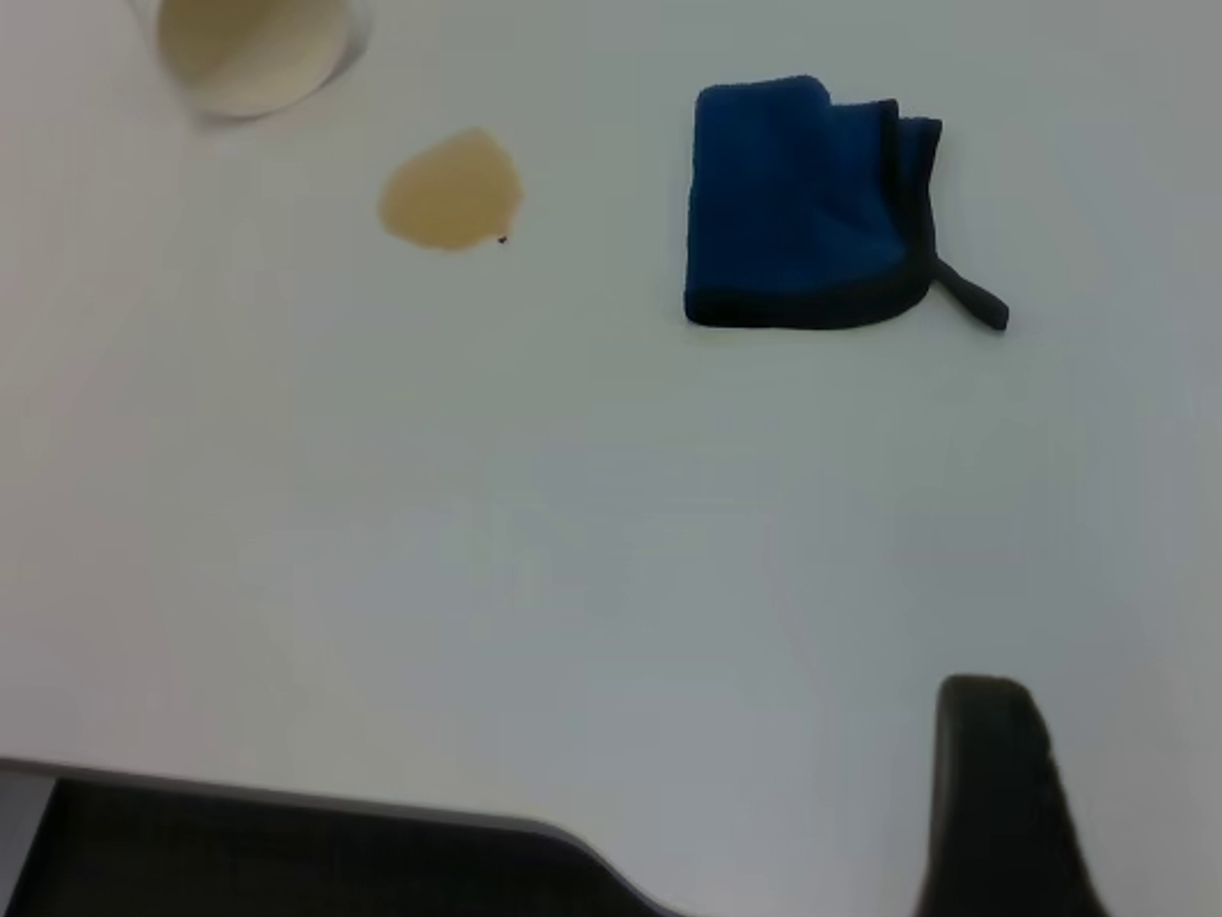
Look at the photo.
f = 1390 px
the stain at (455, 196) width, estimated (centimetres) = 6
